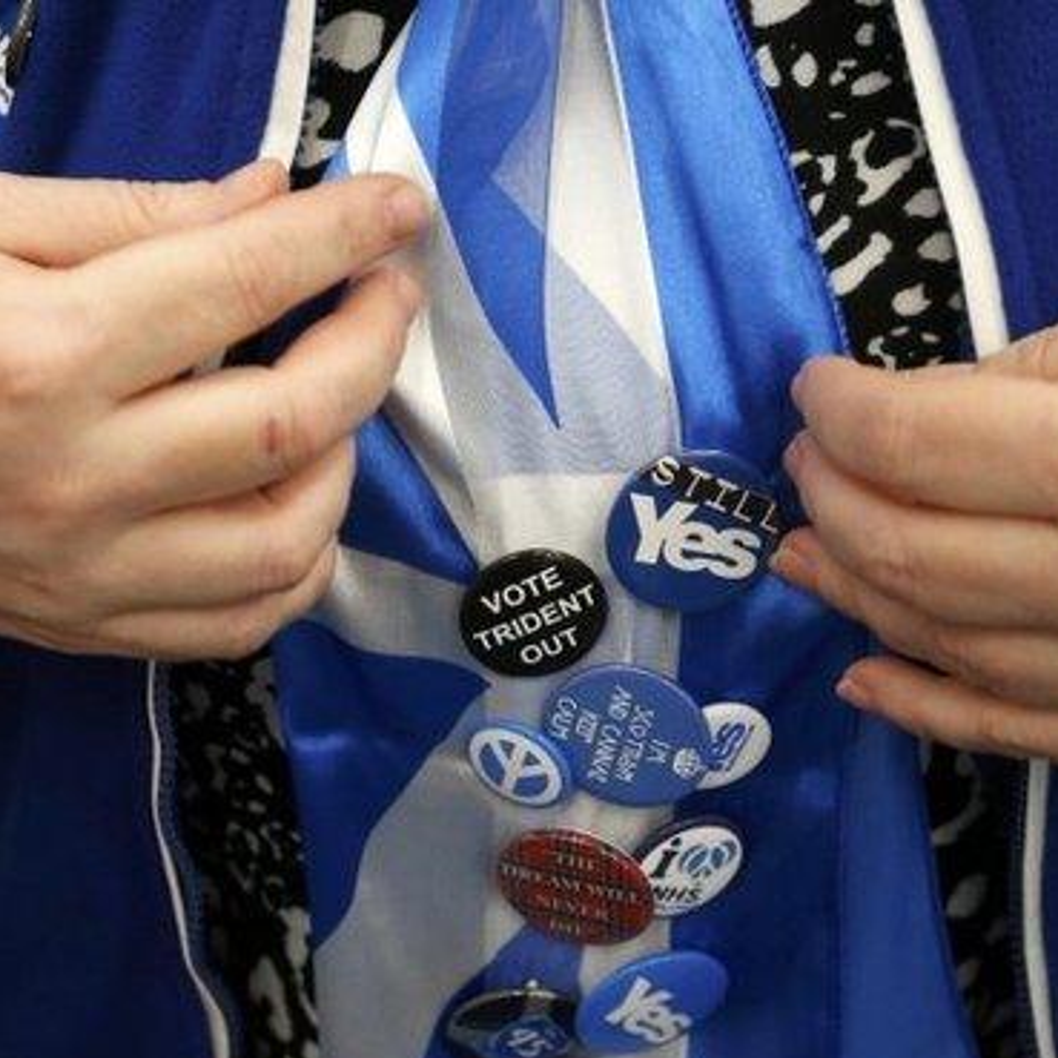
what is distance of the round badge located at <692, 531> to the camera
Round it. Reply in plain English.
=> About 0.61 m from the camera.
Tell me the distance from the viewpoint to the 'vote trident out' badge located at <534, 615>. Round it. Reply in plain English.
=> The depth is 0.62 m.
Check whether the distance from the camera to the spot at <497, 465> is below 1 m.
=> yes
